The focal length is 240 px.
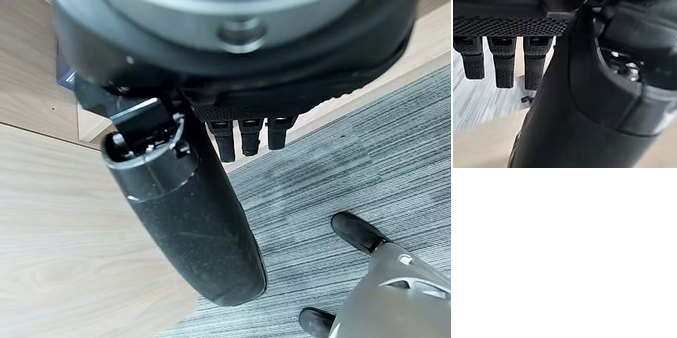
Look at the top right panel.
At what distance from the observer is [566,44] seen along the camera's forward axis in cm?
6.1

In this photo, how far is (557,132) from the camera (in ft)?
0.218

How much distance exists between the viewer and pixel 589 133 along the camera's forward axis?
0.207 ft

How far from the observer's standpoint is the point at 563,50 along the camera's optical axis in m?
0.061

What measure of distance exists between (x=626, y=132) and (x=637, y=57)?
19mm

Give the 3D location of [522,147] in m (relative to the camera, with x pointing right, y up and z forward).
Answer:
(-0.014, -0.020, 0.077)

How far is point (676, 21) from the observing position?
61 millimetres

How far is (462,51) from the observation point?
13.5 cm

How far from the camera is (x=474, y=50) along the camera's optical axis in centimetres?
13.5

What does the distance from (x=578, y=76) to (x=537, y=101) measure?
0.056 ft

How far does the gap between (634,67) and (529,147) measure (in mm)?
38

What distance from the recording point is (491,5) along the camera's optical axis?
5.5cm

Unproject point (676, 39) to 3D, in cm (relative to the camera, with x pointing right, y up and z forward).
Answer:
(2.6, 1.1, 6.3)

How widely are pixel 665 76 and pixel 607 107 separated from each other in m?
0.015

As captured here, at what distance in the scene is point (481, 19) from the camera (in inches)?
2.79

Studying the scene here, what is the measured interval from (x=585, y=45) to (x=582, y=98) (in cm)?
1.3

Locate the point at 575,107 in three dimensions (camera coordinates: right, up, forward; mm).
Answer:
(2, -6, 62)

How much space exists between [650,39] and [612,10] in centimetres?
1.2
